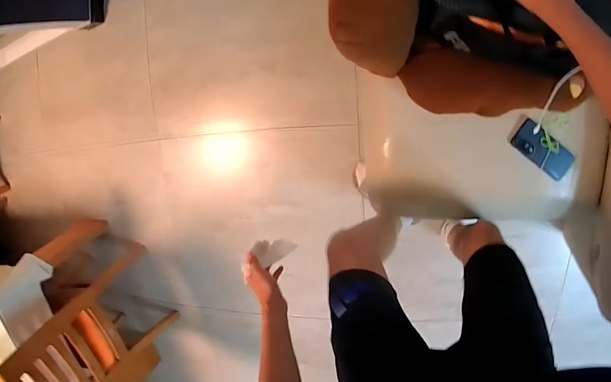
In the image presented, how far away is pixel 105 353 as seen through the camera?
4.319 feet

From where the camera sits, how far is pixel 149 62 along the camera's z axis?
1.320m

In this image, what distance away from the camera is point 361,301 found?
64.9 cm

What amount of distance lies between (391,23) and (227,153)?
0.874 meters

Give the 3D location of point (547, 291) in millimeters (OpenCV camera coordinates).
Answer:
(908, 383, 1163)

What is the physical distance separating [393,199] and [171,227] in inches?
39.46

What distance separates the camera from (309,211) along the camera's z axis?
4.294ft

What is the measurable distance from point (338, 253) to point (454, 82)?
16.71 inches

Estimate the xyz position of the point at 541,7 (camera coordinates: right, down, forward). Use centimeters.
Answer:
(30.1, -25.0, 37.7)

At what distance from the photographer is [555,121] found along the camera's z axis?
2.279 feet

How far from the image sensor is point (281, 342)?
1.954 feet

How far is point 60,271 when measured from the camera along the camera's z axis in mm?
1641

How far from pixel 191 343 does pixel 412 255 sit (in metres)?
1.243

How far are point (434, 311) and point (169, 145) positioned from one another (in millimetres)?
1207

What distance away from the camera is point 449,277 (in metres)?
1.266

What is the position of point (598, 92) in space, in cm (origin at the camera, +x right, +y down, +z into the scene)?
(31.6, -11.4, 30.7)

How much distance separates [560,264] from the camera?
1.125 meters
